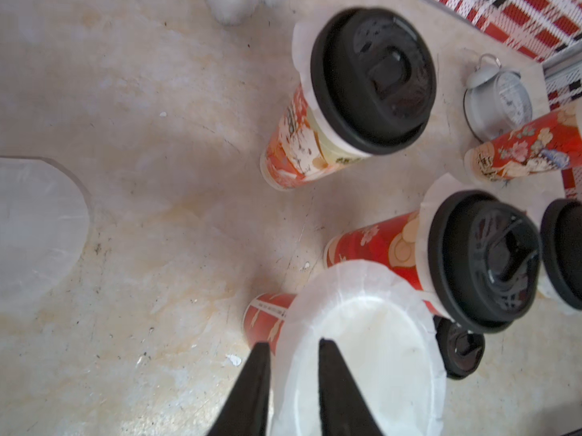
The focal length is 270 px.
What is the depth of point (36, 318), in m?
0.218
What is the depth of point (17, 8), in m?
0.251
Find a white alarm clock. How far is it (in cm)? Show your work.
Position in the image: (498, 102)
Edge pixels: (464, 106), (522, 82)
Apparent size = √((522 - 464)² + (106 - 82)²) = 63 px
Real size ≈ 11.3 cm
Distance from the camera = focal length · real size / apparent size = 270 · 11.3 / 63 = 48.4 cm
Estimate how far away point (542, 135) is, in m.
0.361
